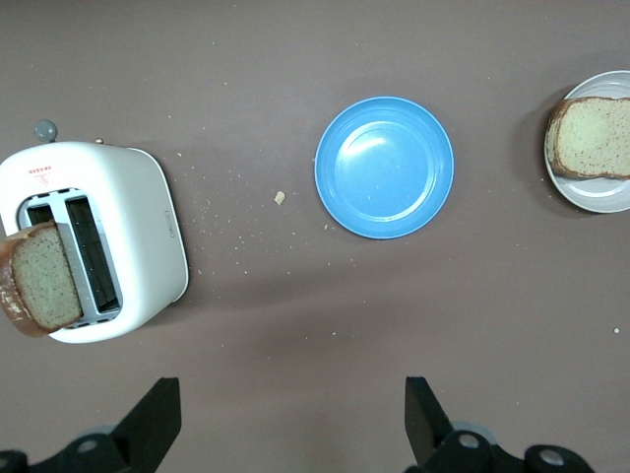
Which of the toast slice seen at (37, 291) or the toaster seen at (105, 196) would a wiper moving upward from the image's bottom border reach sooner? the toast slice
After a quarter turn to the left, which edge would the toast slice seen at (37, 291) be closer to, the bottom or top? bottom
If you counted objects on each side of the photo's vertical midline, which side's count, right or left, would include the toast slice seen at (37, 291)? left
